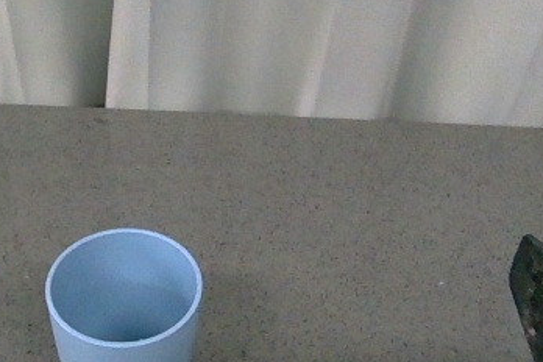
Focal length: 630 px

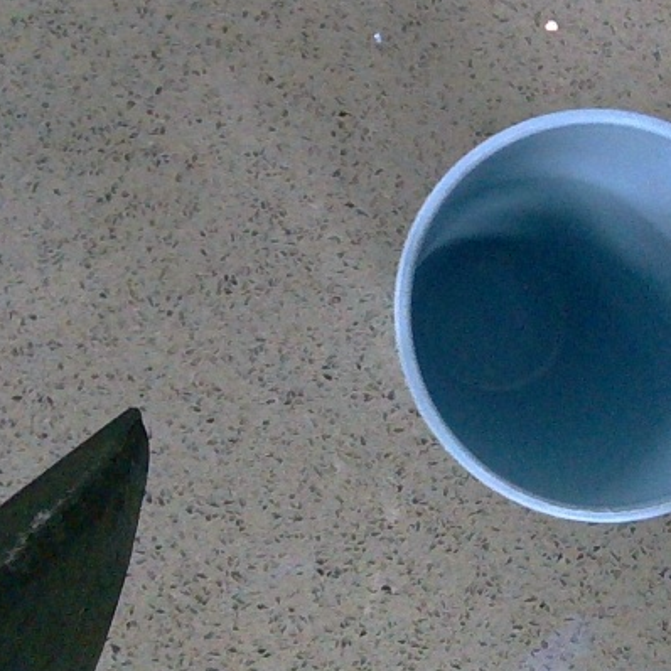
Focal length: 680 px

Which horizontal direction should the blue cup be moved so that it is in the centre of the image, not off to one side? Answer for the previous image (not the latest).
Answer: Right
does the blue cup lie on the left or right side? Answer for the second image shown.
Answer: Right
